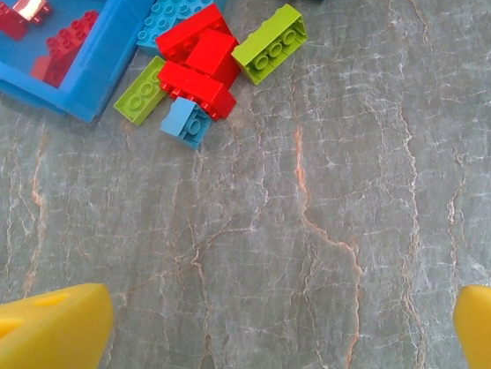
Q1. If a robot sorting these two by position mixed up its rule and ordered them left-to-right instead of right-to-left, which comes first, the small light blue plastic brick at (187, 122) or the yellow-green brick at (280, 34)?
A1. the small light blue plastic brick

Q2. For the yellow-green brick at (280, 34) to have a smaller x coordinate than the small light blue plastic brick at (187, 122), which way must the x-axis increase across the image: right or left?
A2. left

